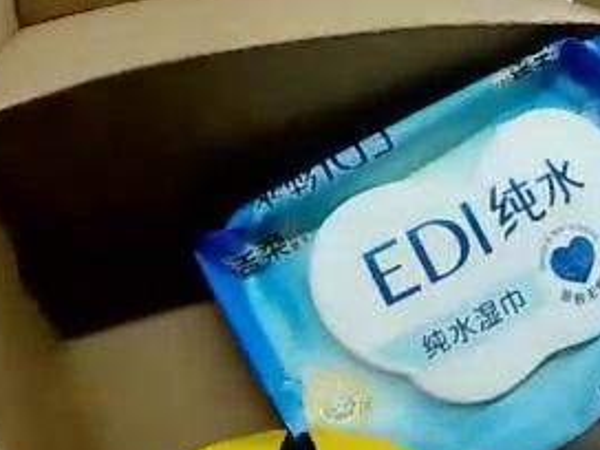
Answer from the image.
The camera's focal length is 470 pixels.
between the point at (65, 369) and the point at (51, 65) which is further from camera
the point at (65, 369)
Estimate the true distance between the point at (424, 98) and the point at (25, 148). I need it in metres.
0.118 m
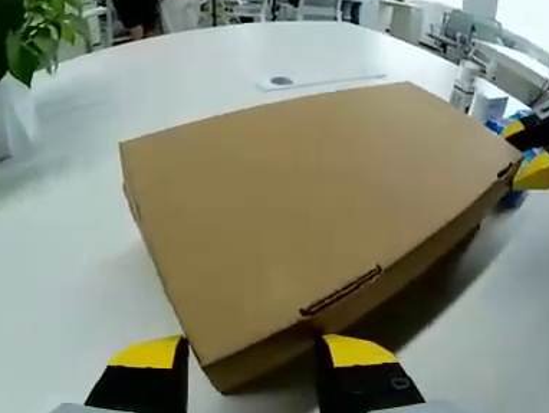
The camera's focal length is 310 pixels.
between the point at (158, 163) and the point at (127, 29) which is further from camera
the point at (127, 29)
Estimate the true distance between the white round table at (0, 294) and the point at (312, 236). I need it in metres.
0.271 m
